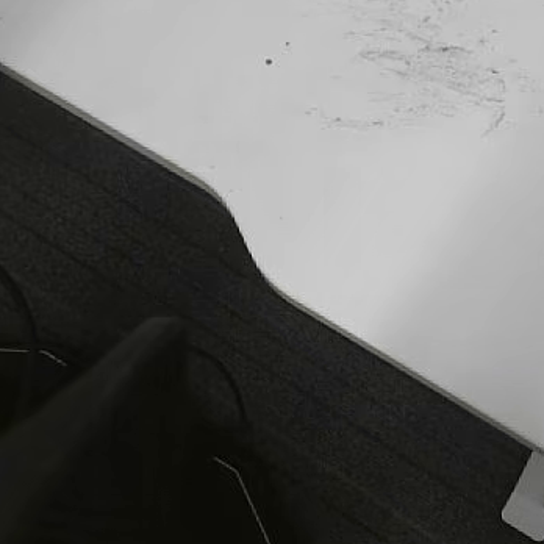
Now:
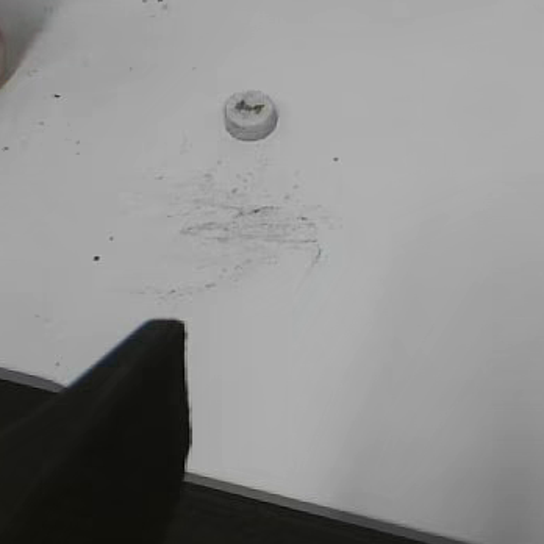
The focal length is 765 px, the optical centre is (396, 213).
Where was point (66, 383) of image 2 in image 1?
[216, 189]
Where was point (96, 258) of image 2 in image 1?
[268, 62]
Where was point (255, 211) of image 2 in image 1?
[443, 50]
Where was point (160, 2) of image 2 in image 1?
out of view
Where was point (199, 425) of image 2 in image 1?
[336, 270]
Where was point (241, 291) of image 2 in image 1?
[408, 138]
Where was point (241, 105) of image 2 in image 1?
out of view
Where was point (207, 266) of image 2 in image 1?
[378, 100]
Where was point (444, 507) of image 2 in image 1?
out of view
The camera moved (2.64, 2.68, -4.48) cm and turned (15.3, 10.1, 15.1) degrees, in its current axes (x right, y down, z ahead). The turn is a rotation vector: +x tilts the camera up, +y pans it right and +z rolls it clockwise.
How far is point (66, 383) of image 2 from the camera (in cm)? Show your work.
Same point in image 1: (216, 189)
Lens distortion: small
With the camera's turn undone = (216, 189) rotated by (-15.3, -10.1, -15.1) degrees = (85, 472)
Disparity in y = 472 - 383 = 89 px
Pixels from centre = 472 - 213 = 259 px
Depth = (focal length * move down - pixels from centre * move ahead) / disparity = (765 * 2.68 - 259 * (-4.48)) / 89 = (2050.2 - (-1160.32)) / 89 = 3210.52 / 89 = 36.1 cm
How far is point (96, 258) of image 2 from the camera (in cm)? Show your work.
Same point in image 1: (268, 62)
Lens distortion: small
With the camera's turn undone = (268, 62) rotated by (-15.3, -10.1, -15.1) degrees = (117, 322)
Disparity in y = 322 - 258 = 64 px
Pixels from centre = 322 - 213 = 109 px
Depth = (focal length * move down - pixels from centre * move ahead) / disparity = (765 * 2.68 - 109 * (-4.48)) / 64 = (2050.2 - (-488.32)) / 64 = 2538.52 / 64 = 39.7 cm
